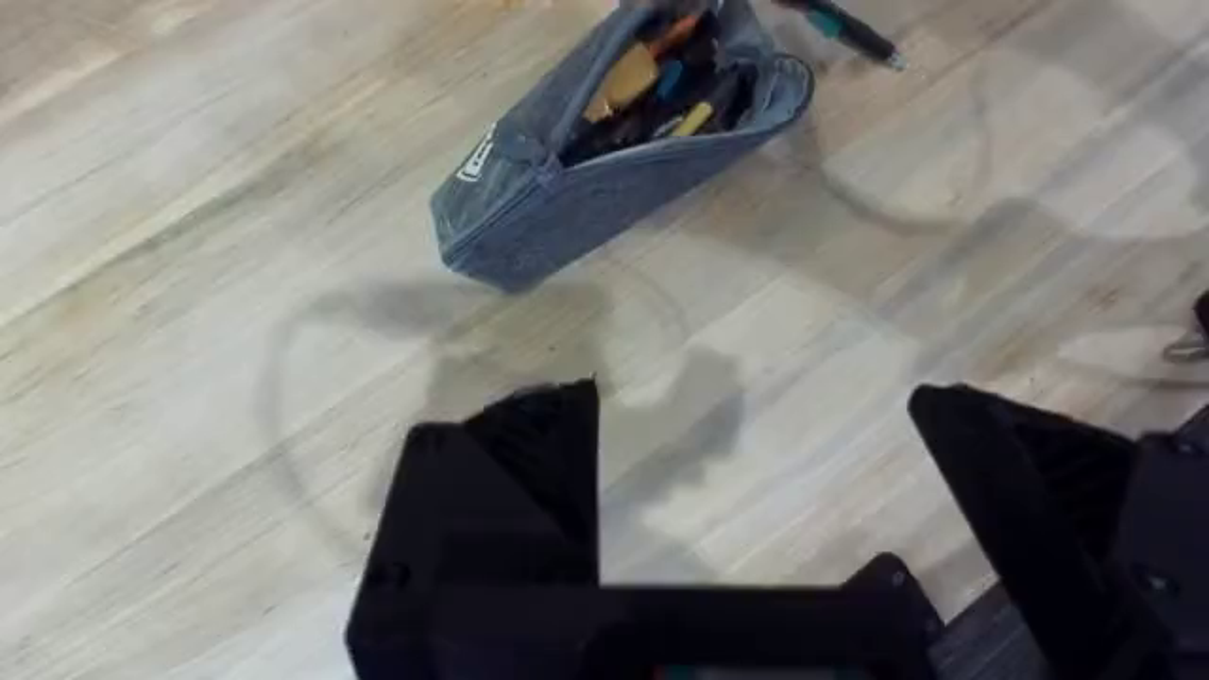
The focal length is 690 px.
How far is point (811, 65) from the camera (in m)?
0.458
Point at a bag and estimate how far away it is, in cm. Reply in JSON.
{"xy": [605, 159], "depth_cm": 34.0}
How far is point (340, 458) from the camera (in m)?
0.408
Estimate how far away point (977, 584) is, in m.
0.480
